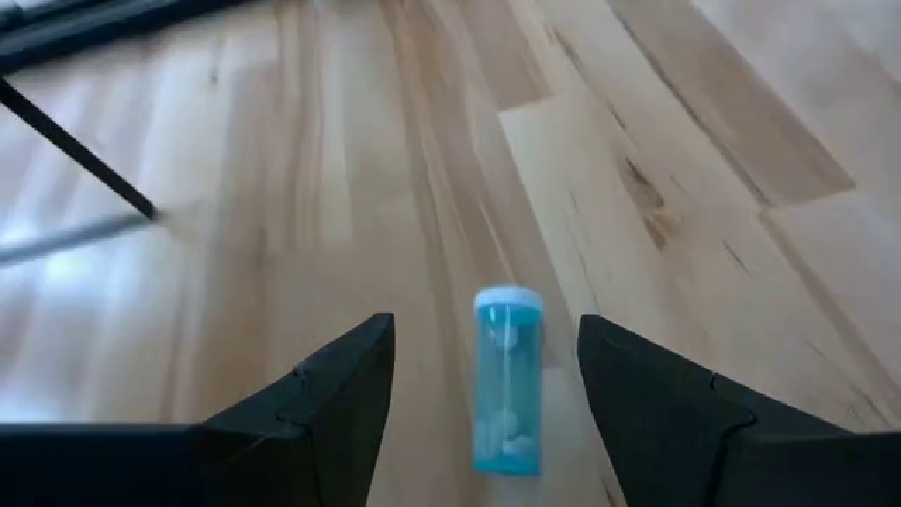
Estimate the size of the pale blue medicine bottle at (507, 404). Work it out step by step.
True span ≈ 6.3 cm
Edge pixels: (507, 472), (509, 286)
Span in the image = √((509 - 507)² + (472 - 286)²) = 186 px
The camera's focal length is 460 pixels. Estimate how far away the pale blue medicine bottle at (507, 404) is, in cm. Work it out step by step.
Distance from the camera = focal length · true span / span in the image = 460 · 6.3 / 186 = 15.6 cm
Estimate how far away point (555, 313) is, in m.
0.187
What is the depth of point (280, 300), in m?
0.217
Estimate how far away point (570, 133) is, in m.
0.234
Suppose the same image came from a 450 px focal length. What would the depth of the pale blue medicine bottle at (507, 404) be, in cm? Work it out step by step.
Distance from the camera = focal length · true span / span in the image = 450 · 6.3 / 186 = 15.2 cm
